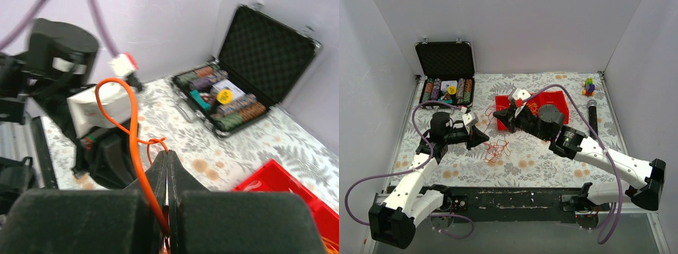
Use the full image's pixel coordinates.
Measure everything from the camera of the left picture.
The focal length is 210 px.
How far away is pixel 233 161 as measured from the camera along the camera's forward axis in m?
0.563

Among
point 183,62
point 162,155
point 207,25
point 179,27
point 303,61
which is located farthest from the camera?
point 183,62

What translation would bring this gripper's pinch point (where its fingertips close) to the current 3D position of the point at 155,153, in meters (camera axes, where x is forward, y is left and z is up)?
(0.421, 0.037, -0.048)

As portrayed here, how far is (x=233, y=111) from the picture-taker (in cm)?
62.9

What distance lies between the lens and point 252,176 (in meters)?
0.449

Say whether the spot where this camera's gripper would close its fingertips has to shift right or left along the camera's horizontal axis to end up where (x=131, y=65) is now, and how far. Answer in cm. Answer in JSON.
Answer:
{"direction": "left", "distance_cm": 3.4}

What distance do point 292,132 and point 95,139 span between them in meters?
0.620

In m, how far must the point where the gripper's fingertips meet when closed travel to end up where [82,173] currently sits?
0.170

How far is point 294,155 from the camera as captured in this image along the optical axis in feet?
1.912

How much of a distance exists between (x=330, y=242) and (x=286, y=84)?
0.409 m

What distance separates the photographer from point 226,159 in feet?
1.858

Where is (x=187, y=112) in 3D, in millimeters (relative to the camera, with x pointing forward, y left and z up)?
(670, -56, 52)

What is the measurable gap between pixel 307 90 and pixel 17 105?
2.298ft

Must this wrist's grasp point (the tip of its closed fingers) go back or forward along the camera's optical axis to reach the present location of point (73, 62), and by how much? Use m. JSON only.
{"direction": "forward", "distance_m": 0.070}

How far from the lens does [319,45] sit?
51.1cm

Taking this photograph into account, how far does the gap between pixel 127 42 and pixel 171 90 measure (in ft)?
0.703

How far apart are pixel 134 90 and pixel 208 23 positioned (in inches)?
28.51

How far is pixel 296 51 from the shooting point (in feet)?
1.838

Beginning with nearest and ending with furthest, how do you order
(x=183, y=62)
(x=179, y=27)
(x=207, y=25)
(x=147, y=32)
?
(x=147, y=32) < (x=179, y=27) < (x=207, y=25) < (x=183, y=62)

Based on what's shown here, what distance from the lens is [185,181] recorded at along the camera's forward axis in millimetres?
91

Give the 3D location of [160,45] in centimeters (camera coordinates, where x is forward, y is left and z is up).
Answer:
(74.9, 3.2, 30.4)

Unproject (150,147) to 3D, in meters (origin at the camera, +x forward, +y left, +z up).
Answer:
(0.582, 0.054, -0.050)

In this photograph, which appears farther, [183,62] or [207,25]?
[183,62]

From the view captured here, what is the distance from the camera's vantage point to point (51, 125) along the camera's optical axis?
2.037ft

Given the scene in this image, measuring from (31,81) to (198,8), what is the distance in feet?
2.187

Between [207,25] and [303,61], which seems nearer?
[303,61]
